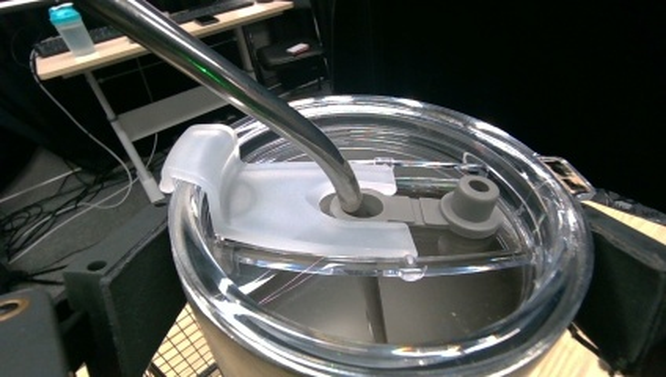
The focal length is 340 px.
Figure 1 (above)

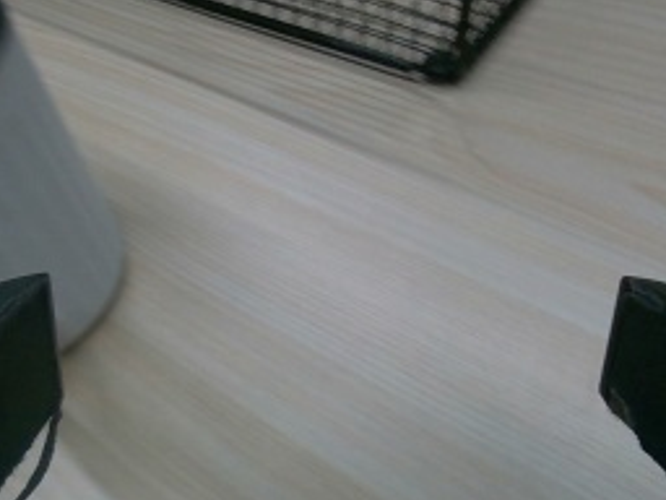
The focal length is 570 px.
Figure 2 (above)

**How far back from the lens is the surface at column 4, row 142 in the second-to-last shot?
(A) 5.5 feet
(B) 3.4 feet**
A

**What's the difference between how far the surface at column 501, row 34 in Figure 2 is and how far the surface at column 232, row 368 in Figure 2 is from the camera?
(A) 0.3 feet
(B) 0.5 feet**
A

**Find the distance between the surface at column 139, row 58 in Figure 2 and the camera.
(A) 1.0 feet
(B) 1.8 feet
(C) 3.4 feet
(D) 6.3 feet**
A

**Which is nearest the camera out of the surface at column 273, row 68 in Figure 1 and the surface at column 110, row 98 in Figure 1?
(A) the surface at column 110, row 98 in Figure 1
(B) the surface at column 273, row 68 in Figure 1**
A

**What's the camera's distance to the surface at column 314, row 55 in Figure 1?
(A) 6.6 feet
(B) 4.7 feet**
A

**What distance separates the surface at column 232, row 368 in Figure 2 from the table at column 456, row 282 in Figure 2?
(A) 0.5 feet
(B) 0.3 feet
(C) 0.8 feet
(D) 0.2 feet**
B

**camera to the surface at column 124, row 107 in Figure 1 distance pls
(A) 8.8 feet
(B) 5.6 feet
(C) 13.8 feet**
B

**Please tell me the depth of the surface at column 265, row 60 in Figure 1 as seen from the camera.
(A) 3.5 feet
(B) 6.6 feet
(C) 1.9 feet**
B

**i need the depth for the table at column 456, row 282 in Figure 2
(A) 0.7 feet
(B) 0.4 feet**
A

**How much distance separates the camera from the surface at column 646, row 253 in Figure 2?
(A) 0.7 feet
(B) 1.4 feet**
A

